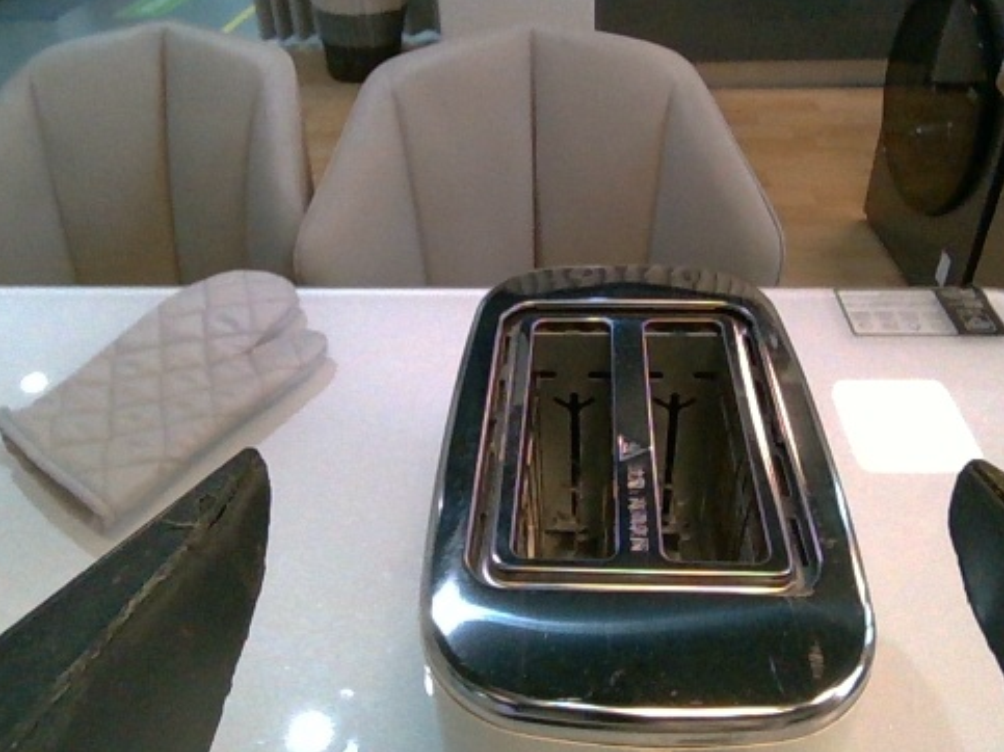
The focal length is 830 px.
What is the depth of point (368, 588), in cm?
50.4
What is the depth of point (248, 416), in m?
0.613
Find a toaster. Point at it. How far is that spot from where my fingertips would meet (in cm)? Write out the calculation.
Where the fingertips would meet: pixel (605, 483), depth: about 10.0 cm
Toaster: pixel (649, 611), depth: about 26.4 cm
Ahead = object depth - fingertip depth = 26.4 - 10.0 = 16.4 cm
Right of the fingertips: about 2.7 cm
Down from the fingertips: about 7.8 cm
Distance = sqrt(ahead^2 + right^2 + down^2) = sqrt(16.4^2 + 2.7^2 + 7.8^2) = 18.4 cm
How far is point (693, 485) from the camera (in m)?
0.445
